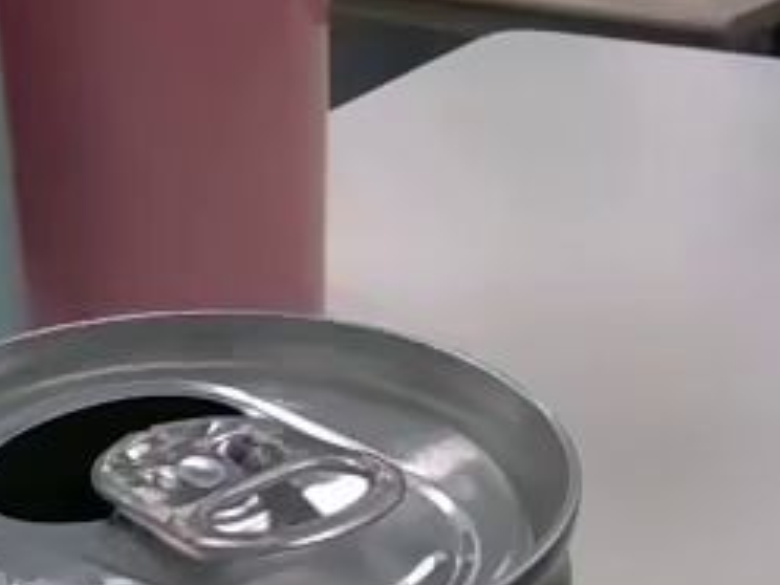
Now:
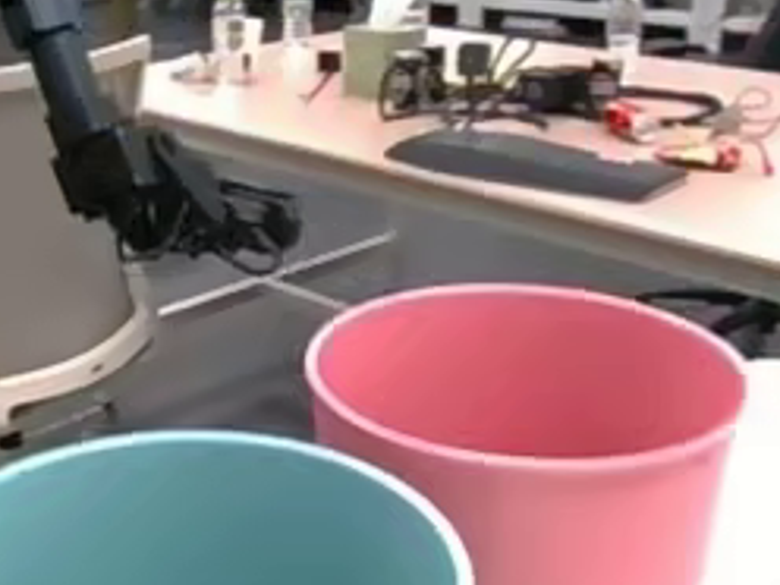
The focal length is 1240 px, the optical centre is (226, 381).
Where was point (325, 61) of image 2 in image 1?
out of view
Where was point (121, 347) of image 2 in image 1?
out of view
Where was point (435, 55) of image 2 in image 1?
out of view
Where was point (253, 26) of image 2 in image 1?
out of view
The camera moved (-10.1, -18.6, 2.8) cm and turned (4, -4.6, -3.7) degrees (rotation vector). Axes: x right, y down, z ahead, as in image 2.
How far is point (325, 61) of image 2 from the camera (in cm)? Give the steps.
In image 1: out of view, so can't triangulate
Depth by eye ~ 268.6 cm
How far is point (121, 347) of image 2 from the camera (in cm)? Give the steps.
In image 1: out of view, so can't triangulate
Depth by eye ~ 212.7 cm
